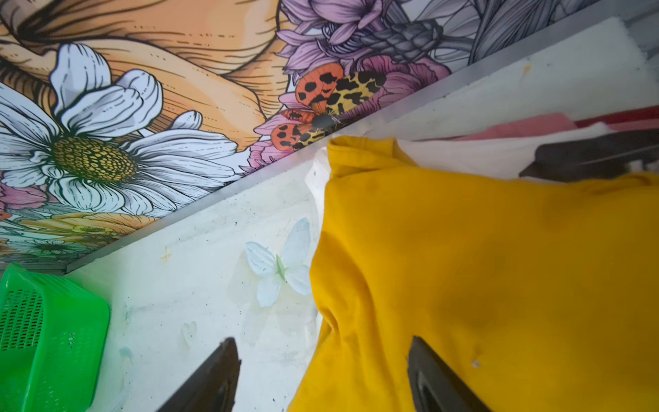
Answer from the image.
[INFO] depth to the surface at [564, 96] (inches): 7.0
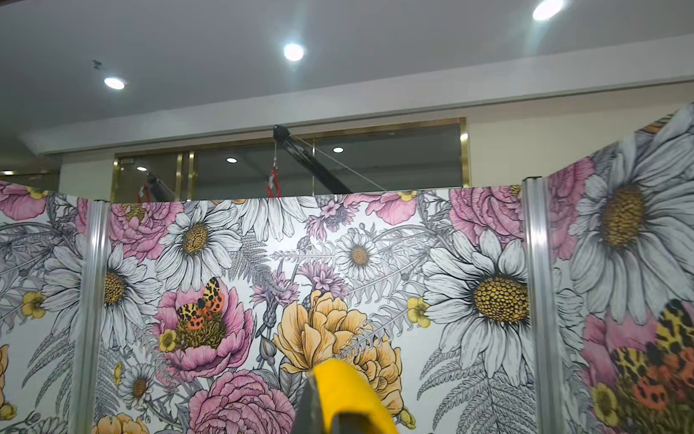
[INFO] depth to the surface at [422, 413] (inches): 25.8
